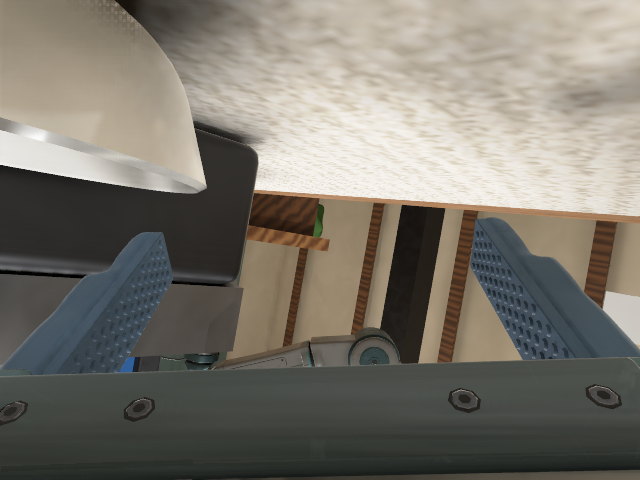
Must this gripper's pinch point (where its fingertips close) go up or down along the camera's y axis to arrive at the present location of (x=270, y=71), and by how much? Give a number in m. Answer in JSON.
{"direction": "up", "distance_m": 0.061}

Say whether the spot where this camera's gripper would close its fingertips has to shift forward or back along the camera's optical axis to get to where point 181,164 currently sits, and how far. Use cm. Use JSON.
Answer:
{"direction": "back", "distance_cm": 7.0}

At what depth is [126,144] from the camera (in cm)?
7.6

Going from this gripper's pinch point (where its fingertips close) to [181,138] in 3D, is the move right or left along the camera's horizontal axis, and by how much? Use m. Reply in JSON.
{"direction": "left", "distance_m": 0.030}

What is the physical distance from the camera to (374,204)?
3.944 meters

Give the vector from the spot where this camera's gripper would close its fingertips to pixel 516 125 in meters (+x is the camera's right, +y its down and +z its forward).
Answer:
(0.073, -0.045, 0.001)

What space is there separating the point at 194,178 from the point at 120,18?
34 mm

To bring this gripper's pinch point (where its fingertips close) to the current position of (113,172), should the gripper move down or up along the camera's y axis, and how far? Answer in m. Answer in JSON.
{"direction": "up", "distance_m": 0.029}

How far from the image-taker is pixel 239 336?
15.224 ft

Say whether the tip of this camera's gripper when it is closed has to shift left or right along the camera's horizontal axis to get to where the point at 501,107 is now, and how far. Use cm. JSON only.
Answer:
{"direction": "right", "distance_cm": 6.1}

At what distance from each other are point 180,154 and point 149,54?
0.020 m

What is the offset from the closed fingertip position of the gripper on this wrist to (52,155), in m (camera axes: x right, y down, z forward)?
(-0.105, -0.037, 0.012)

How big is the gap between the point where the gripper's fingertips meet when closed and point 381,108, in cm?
6.0

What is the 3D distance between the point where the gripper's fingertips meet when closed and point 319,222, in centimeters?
350.0

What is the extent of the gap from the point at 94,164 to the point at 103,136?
0.116m

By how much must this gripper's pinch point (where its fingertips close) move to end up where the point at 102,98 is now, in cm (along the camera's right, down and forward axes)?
(-3.5, -2.7, -9.1)

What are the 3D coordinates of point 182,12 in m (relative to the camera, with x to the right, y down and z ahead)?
(-0.037, -0.061, 0.120)

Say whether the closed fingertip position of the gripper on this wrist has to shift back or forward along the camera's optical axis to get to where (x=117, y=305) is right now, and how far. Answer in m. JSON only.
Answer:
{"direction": "back", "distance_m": 0.038}

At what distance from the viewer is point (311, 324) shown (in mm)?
4471

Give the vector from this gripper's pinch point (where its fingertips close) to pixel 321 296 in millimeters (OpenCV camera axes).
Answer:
(15, 555, 4255)
